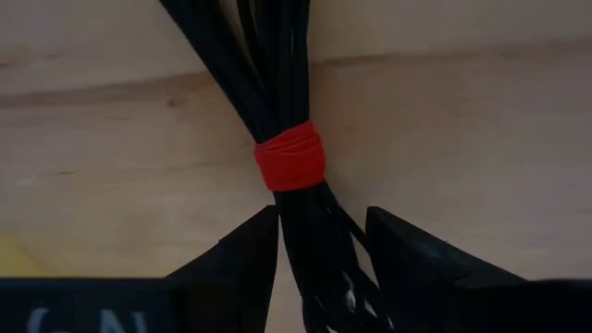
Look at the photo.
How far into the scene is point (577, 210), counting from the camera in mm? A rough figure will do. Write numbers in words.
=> One hundred twenty millimetres.
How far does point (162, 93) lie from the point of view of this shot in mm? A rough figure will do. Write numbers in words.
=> One hundred nine millimetres.
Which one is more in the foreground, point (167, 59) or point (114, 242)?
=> Point (167, 59).
